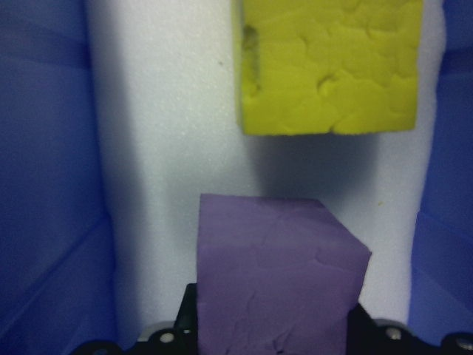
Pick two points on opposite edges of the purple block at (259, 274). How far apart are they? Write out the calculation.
Real span ≈ 5.9 cm
Edge pixels: (196, 274), (364, 274)
Apparent span = 364 − 196 = 168 px
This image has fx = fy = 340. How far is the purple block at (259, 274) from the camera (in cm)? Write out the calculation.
Depth = focal length × real span ÷ apparent span = 340 × 5.9 ÷ 168 = 11.9 cm
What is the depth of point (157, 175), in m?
0.178
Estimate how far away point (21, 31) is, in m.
0.120
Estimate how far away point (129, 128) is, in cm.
17.1
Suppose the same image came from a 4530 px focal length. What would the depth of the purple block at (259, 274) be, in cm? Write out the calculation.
Depth = focal length × real span ÷ apparent span = 4530 × 5.9 ÷ 168 = 159.1 cm
